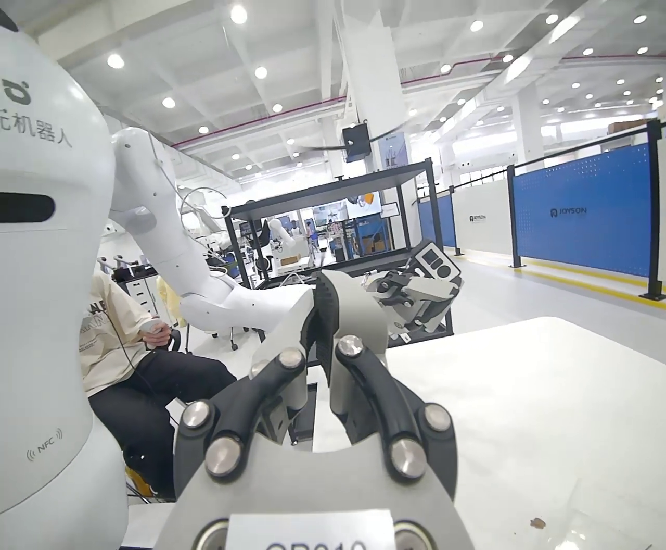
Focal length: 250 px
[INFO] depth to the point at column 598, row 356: 0.41m
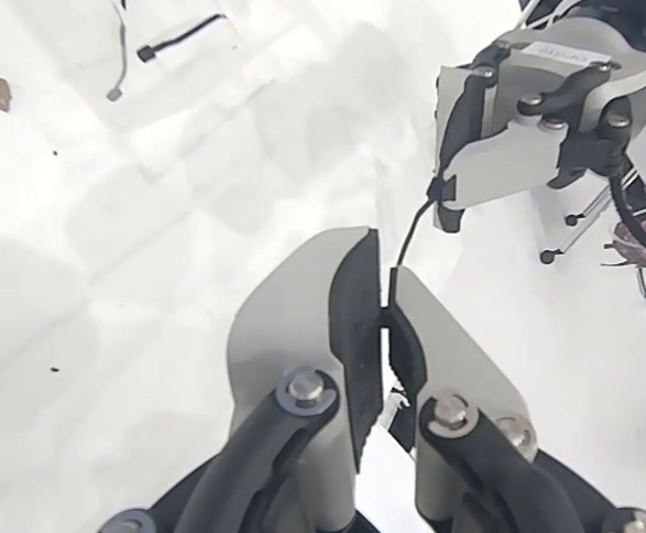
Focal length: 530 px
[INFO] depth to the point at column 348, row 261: 0.12m
